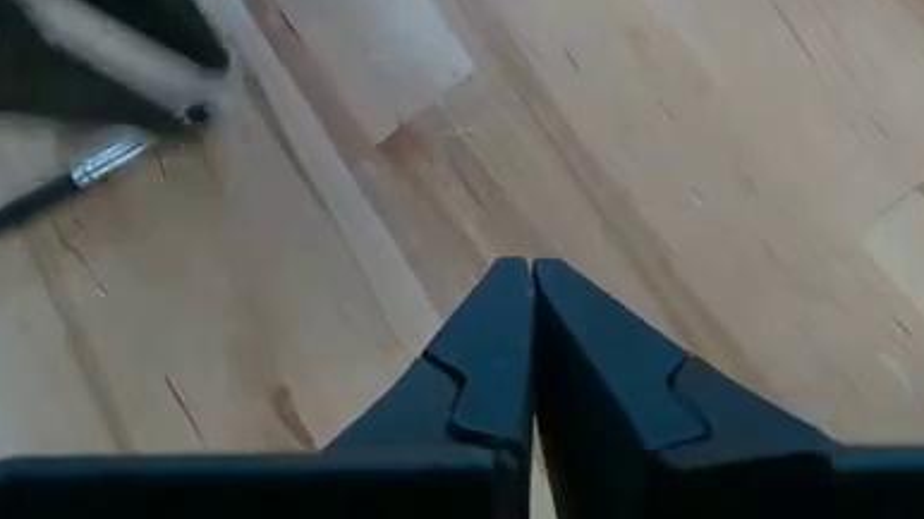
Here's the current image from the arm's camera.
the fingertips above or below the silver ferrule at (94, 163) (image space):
below
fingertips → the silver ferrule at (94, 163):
17.3 centimetres
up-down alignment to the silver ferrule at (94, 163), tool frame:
down 2.9 centimetres
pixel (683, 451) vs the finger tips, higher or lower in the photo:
lower
